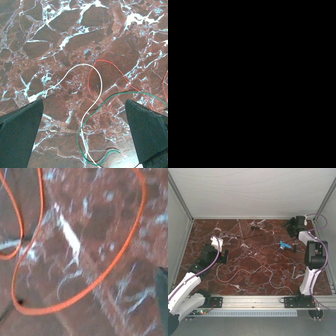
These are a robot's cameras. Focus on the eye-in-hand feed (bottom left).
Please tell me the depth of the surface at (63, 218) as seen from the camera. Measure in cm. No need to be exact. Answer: 27 cm.
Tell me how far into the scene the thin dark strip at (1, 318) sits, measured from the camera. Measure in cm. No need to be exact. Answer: 37 cm.
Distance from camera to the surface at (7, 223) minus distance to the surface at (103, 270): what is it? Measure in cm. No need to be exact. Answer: 7 cm.
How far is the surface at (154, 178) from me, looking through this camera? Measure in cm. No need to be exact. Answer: 21 cm.
